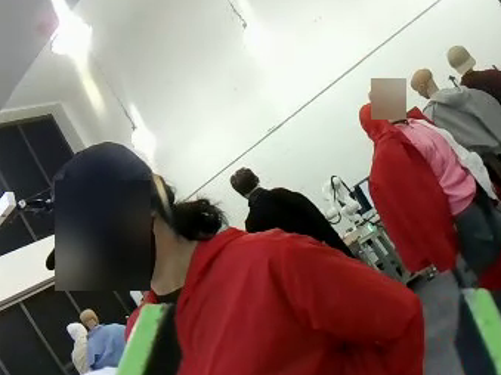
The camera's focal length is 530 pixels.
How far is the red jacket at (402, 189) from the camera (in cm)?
239.7
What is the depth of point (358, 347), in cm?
85.1
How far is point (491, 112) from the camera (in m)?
3.043
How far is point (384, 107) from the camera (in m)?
2.598
